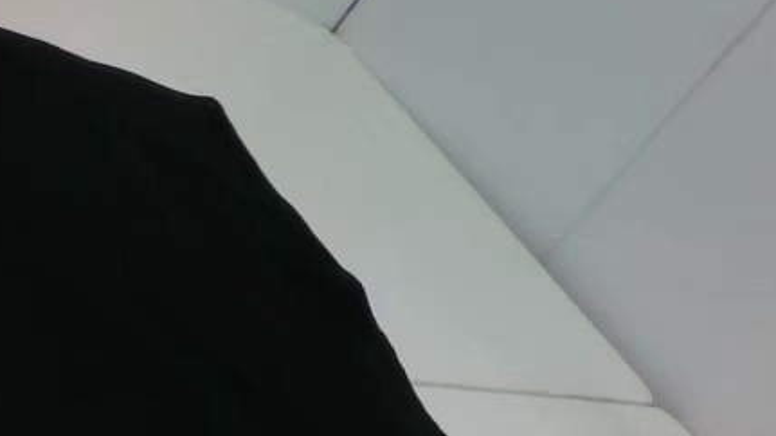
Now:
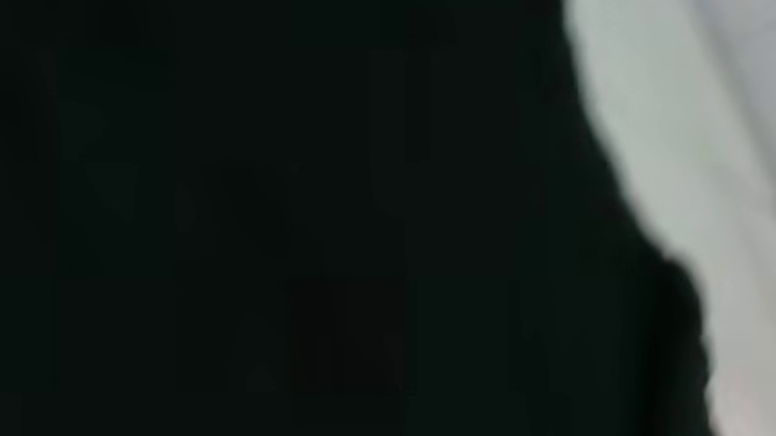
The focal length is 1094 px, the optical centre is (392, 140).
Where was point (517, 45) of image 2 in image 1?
[319, 393]
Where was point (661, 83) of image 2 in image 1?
[493, 332]
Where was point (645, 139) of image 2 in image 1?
[495, 411]
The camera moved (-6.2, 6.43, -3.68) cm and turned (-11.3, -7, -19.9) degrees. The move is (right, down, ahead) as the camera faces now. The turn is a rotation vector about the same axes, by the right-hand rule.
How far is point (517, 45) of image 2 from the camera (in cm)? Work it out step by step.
Same point in image 1: (319, 393)
Lens distortion: small
With the camera's turn undone = (319, 393) rotated by (11.3, 7, 19.9) degrees = (408, 160)
Parallax in y = 160 − 45 = 115 px
Pixels from centre = 160 − 140 = 20 px
Depth = (focal length × move down − pixels from centre × move ahead) ÷ parallax = (1094 × 6.43 − 20 × (-3.68)) ÷ 115 = (7034.42 − (-73.6)) ÷ 115 = 7108.02 ÷ 115 = 61.8 cm
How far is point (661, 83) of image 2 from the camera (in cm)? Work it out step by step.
Same point in image 1: (493, 332)
Lens distortion: small
With the camera's turn undone = (493, 332) rotated by (11.3, 7, 19.9) degrees = (590, 165)
Parallax in y = 165 − 83 = 82 px
Pixels from centre = 165 − 140 = 25 px
Depth = (focal length × move down − pixels from centre × move ahead) ÷ parallax = (1094 × 6.43 − 25 × (-3.68)) ÷ 82 = (7034.42 − (-92)) ÷ 82 = 7126.42 ÷ 82 = 86.9 cm
